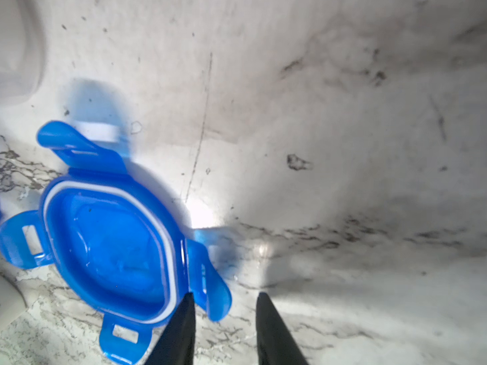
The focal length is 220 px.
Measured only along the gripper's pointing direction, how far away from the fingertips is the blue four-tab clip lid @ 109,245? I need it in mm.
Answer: 24 millimetres
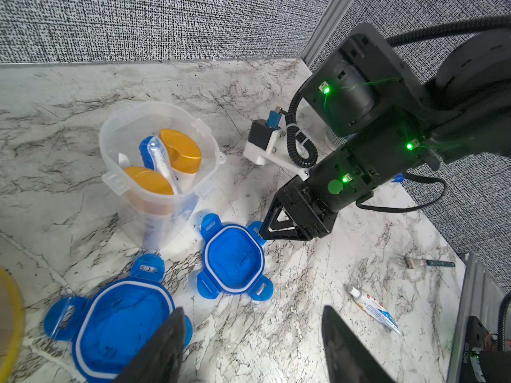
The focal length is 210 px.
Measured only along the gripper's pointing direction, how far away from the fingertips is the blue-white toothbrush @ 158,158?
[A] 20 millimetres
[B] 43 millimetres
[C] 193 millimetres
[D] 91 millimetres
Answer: D
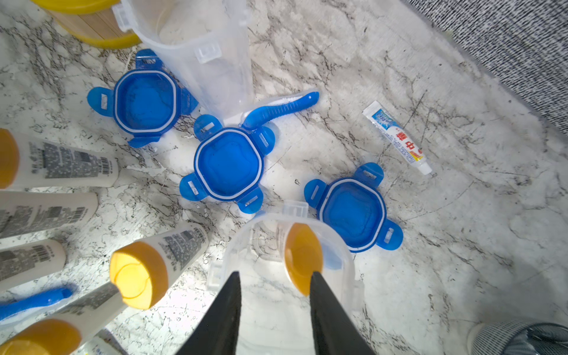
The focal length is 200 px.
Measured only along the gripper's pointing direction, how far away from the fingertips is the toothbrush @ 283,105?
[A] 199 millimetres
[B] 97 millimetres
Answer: A
